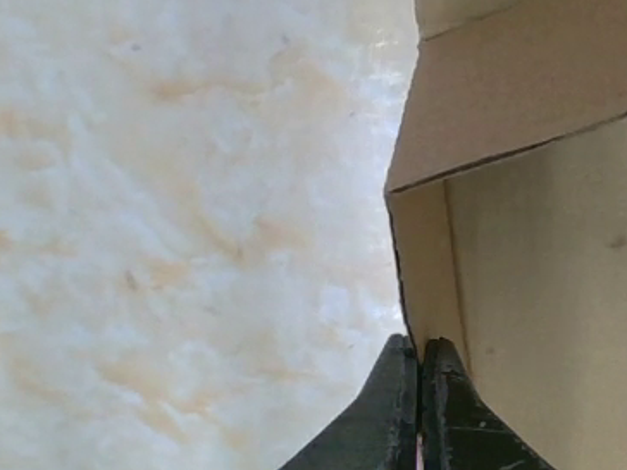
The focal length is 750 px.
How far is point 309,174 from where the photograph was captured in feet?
0.82

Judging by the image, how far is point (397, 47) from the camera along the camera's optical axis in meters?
0.22

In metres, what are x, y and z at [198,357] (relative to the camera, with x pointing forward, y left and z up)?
(0.307, 0.045, -0.049)

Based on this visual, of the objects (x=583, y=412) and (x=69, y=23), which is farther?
(x=69, y=23)

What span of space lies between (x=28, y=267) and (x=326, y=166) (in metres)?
0.16

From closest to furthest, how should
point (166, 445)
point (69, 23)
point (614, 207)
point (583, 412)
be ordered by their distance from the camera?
point (614, 207) < point (583, 412) < point (69, 23) < point (166, 445)

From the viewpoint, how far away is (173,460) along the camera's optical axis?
1.109 ft

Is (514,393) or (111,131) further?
(111,131)

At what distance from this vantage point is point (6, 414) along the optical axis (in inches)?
15.19

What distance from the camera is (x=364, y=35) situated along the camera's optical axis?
22.4 centimetres

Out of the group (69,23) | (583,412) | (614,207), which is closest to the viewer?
(614,207)

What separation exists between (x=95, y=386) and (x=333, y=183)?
0.16 metres

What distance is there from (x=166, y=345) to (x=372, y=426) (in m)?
0.23

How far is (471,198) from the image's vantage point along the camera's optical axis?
6.95 inches

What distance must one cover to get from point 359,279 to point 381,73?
2.79 inches

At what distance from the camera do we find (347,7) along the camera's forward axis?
22.4cm

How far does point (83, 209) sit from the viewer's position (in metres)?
0.31

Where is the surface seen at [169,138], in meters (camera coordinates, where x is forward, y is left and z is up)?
(0.274, 0.049, 0.034)

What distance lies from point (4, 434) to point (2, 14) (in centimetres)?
21.1

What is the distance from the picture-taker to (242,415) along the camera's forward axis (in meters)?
0.31

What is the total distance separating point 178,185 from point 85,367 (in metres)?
0.11

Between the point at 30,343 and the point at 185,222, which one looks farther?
the point at 30,343

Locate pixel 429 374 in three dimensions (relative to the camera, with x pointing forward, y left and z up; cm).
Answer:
(12.1, -1.9, -2.3)
